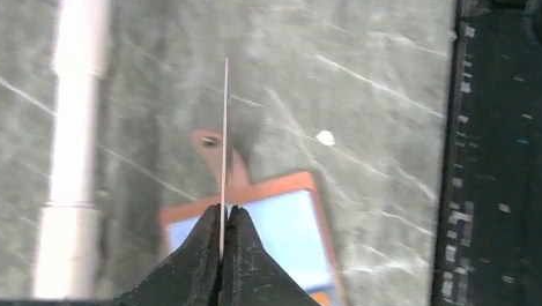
Compute the depth of the spot at (x=353, y=88) in camera coordinates. Use a full sentence. In camera coordinates, the spot at (x=353, y=88) has a depth of 33.5 cm.
Find the depth of the spot at (x=166, y=204). Use a full sentence. Seen from the camera, the spot at (x=166, y=204) lies at a depth of 33.9 cm.
How far is the spot at (x=529, y=195) from me, looking through this camera? Use a full sentence. As far as I can tell, the spot at (x=529, y=195) is 30.0 cm from the camera.
Where along the depth axis is the spot at (x=302, y=73), counting from the camera? Use a full sentence. The spot at (x=302, y=73) has a depth from the camera of 34.3 cm.
